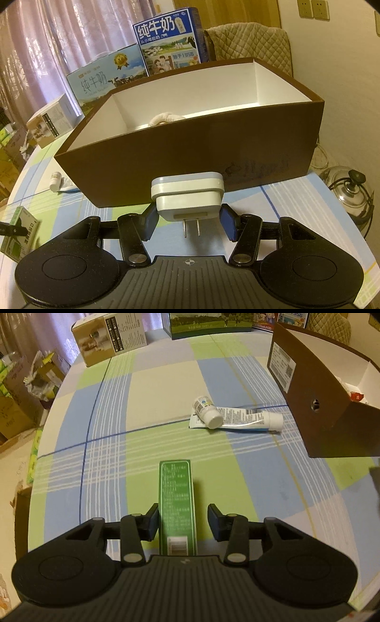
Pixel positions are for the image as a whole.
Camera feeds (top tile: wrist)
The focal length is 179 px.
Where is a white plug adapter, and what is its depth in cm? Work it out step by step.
Pixel: (187, 197)
Edge pixels: (157, 208), (221, 201)
Size in the image = sqrt((221 - 157)^2 + (208 - 201)^2) = 64 px
Actual size: about 4.3 cm
Depth = focal length * actual size / size in the image = 179 * 4.3 / 64 = 12.0 cm
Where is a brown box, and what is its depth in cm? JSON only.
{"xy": [190, 152], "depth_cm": 19.0}
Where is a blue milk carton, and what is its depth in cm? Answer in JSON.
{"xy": [169, 38], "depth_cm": 49.1}
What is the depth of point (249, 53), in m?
0.618
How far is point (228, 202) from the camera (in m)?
0.229
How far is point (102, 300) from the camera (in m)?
0.035
